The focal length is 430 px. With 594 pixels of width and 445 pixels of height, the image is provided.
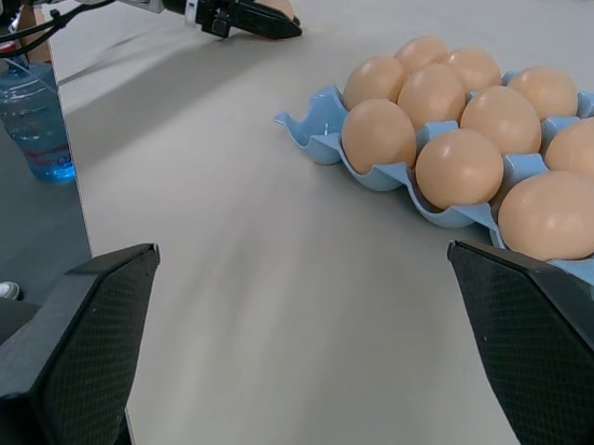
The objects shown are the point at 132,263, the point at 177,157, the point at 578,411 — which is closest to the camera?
the point at 578,411

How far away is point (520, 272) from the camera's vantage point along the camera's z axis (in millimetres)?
77

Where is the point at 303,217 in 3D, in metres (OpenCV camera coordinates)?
(0.004, -0.003, 0.249)

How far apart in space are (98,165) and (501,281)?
286mm

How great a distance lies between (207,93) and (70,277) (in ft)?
1.055

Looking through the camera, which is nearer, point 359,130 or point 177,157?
point 359,130

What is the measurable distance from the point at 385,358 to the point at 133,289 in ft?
0.423

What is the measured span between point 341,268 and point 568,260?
0.101 metres

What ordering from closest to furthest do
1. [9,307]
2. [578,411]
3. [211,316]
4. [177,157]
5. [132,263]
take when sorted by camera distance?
[578,411] → [132,263] → [211,316] → [177,157] → [9,307]

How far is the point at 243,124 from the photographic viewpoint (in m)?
0.326

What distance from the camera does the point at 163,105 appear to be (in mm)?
358

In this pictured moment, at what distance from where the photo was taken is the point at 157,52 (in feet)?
1.444

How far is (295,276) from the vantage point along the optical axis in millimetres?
218

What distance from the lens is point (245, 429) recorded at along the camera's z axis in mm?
166

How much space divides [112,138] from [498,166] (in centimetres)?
26.9

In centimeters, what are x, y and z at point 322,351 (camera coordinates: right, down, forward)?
(1.1, 5.7, 18.8)

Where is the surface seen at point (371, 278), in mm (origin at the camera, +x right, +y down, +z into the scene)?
(37, 28, 215)

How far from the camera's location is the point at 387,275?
215 mm

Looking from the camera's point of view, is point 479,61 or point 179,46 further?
point 179,46

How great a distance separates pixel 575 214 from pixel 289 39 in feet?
1.136

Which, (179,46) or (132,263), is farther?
(179,46)

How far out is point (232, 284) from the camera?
216 millimetres

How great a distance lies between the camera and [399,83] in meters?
0.280
